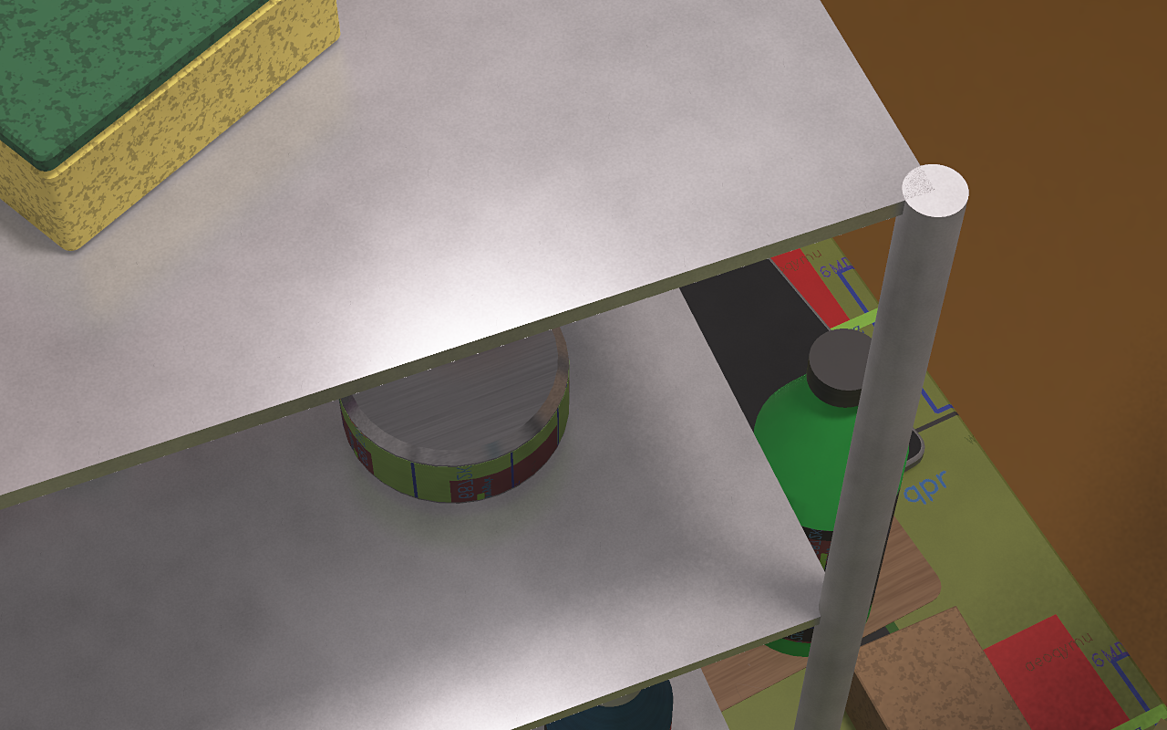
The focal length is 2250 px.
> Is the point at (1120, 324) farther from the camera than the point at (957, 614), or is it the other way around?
the point at (1120, 324)
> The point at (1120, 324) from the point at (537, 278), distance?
165.7 cm
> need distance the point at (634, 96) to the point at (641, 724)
38.9 cm
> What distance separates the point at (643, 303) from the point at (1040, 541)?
32.2 cm
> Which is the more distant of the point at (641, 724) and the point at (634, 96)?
the point at (641, 724)
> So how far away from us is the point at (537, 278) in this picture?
58.0 cm
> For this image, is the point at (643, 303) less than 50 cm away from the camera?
nope
